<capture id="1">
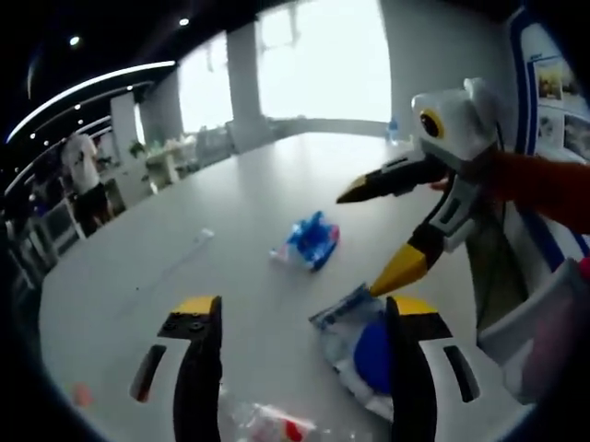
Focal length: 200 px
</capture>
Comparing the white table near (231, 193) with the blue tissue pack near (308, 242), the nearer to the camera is the blue tissue pack.
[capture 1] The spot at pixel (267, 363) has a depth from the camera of 0.194 m.
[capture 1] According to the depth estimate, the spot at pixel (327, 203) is 0.549 m from the camera.
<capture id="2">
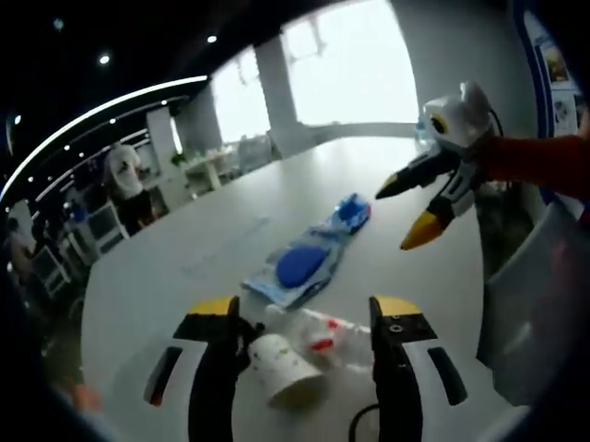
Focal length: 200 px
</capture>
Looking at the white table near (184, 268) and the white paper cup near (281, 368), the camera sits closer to the white paper cup.
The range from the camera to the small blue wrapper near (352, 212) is 0.499 m.
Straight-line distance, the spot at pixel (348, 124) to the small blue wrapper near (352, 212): 2.151 m.
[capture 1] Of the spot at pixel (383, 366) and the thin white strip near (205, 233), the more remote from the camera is the thin white strip near (205, 233).
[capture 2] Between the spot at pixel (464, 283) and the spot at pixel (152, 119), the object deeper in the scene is the spot at pixel (152, 119).
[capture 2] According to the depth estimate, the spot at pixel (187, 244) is 0.535 m from the camera.
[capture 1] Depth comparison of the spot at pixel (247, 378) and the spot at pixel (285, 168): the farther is the spot at pixel (285, 168).
